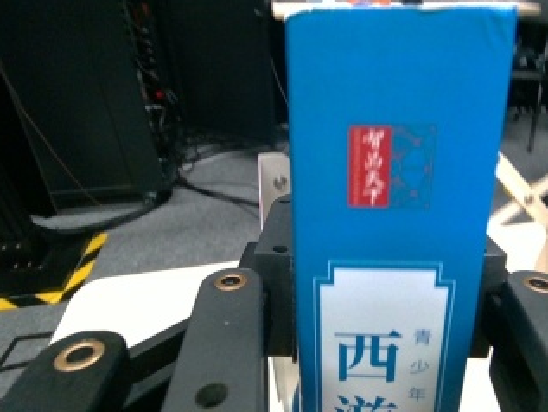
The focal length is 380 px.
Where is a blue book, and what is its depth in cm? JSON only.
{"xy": [400, 70], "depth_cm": 5.5}
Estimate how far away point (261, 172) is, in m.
0.249
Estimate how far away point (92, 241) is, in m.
1.373
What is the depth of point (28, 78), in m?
1.177
